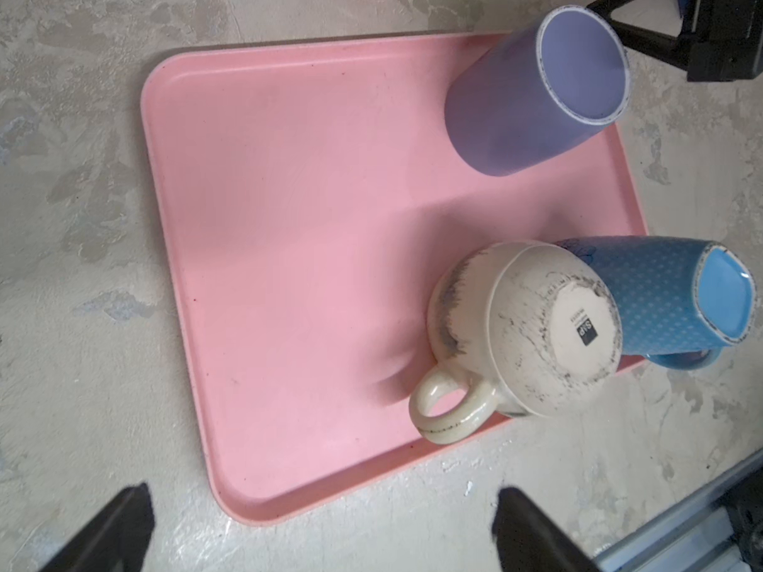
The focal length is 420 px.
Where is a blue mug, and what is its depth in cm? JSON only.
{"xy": [680, 284], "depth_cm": 23.9}
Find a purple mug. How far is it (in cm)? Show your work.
Pixel: (542, 93)
Edges: (505, 38), (568, 149)
Size in pixels = sqrt((568 - 505)^2 + (149 - 38)^2) = 128 px
True size: about 7.9 cm
Distance from the camera = focal length * true size / size in pixels = 420 * 7.9 / 128 = 25.9 cm
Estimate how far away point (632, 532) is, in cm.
33.0
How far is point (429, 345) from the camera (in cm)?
29.7
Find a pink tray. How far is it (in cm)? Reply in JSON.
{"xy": [323, 203], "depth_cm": 28.9}
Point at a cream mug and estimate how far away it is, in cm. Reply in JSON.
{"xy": [525, 334], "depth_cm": 22.1}
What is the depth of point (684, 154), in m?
0.408
